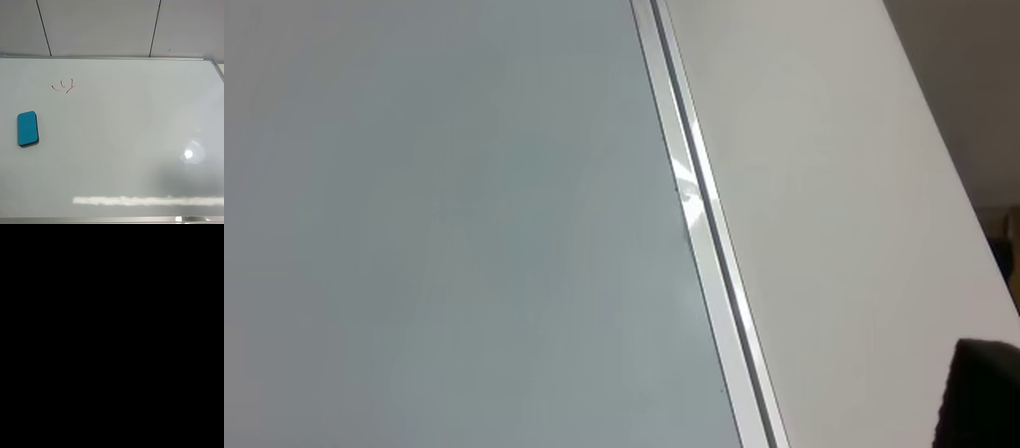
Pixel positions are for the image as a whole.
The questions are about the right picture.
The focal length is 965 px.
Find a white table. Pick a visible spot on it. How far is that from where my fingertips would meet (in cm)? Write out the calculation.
Where the fingertips would meet: at (539, 440), depth ≈ 12.0 cm
White table: at (835, 135), depth ≈ 46.1 cm
Forward = object depth - fingertip depth = 46.1 - 12.0 = 34.1 cm
Right of the fingertips ≈ 14.7 cm
Down from the fingertips ≈ -6.0 cm
Total distance = √(forward² + right² + down²) = √(34.1² + 14.7² + (-6.0)²) = 37.6 cm
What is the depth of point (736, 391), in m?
0.386
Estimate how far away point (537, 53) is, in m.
0.494
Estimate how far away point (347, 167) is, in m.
0.447
